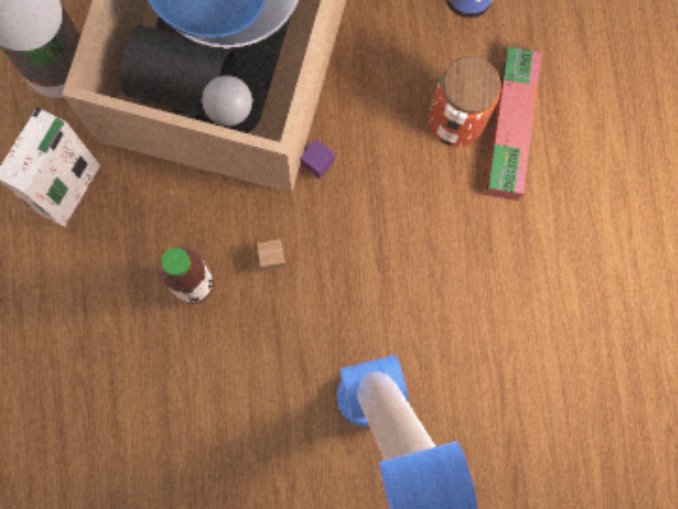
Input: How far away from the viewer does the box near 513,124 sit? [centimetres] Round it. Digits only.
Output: 129
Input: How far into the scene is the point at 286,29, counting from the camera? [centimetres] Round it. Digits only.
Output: 134
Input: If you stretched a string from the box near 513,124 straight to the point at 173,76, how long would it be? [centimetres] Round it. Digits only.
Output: 43
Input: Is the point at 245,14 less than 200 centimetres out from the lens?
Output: Yep
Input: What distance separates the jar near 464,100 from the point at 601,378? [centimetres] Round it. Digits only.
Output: 40
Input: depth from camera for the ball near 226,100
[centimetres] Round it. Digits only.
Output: 114
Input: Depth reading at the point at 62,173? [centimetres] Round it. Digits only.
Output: 120
